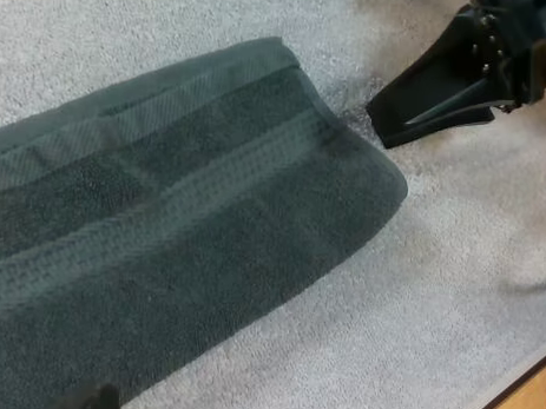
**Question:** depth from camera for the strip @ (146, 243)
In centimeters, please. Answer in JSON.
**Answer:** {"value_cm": 34.3}

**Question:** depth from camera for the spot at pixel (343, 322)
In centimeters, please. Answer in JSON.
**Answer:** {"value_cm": 37.5}

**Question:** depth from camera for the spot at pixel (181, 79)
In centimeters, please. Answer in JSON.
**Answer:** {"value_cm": 39.2}

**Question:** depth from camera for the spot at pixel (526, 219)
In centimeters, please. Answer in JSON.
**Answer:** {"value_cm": 46.3}

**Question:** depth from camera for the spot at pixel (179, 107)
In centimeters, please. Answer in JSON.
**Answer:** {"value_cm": 38.5}

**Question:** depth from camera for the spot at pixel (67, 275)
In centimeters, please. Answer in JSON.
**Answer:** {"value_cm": 32.2}

